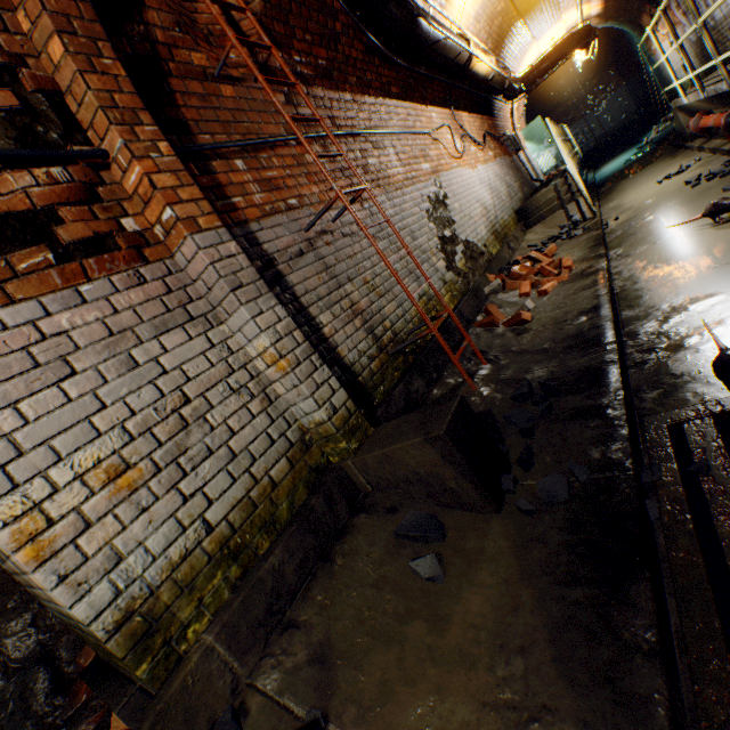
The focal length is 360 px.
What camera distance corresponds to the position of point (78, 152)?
183 cm

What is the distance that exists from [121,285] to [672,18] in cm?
1505

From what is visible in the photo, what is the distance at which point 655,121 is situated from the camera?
48.9 feet

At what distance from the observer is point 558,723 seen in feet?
3.45

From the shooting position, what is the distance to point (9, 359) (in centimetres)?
145

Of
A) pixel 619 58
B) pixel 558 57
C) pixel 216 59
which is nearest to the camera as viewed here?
pixel 216 59

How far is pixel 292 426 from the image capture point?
2.25 m

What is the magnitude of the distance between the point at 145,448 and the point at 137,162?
1469mm

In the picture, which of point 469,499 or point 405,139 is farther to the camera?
point 405,139

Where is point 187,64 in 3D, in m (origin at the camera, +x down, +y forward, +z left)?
(-2.10, 2.55, 1.24)

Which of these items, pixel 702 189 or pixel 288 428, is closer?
pixel 288 428

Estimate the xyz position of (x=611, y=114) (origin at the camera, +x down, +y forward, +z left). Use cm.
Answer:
(-1241, 1809, -1224)

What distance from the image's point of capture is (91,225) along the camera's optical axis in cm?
181

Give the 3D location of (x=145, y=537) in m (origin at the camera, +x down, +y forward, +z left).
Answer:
(0.73, 1.54, 0.93)

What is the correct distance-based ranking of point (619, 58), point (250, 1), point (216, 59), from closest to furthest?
point (216, 59)
point (250, 1)
point (619, 58)

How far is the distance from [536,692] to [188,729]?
123 centimetres

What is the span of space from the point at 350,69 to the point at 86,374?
458cm

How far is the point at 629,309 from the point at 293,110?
140 inches

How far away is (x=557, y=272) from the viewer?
16.5 ft

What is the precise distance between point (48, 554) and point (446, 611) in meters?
1.54

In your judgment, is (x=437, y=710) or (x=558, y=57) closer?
(x=437, y=710)

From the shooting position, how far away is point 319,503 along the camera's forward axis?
2.05 m

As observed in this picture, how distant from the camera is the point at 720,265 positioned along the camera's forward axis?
114 inches
